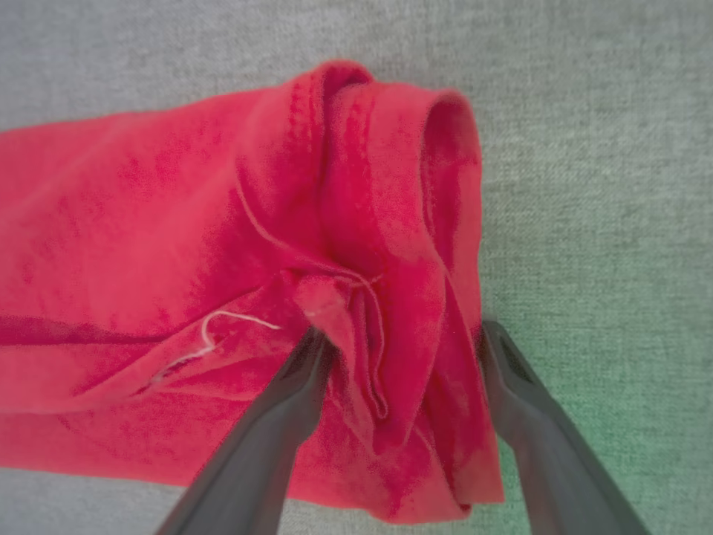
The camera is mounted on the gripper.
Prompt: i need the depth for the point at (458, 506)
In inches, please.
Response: 3.8 inches

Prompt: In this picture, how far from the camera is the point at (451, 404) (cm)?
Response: 9.4 centimetres

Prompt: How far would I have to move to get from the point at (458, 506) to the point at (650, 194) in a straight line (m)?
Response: 0.094 metres

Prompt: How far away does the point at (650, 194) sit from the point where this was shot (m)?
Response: 0.078 metres

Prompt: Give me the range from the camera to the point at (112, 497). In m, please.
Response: 0.153 metres

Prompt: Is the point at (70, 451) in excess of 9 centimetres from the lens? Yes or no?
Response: Yes

